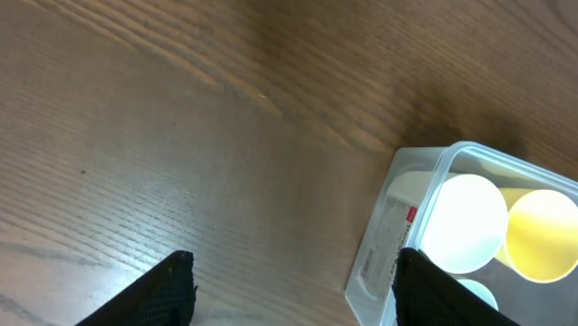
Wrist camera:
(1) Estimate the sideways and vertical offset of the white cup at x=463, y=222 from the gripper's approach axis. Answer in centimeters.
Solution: right by 13.8, then down by 10.5
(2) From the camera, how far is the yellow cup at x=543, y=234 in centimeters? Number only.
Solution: 30.0
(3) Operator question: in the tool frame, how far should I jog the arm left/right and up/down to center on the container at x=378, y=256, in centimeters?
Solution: right by 7.8, then down by 14.7
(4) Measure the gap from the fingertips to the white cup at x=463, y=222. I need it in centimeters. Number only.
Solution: 22.9
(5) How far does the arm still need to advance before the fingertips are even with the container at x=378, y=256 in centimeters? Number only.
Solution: 15.7
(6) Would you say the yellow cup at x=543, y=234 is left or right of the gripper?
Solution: right
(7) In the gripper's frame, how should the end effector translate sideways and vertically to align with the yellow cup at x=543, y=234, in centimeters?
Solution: right by 22.1, then down by 13.0
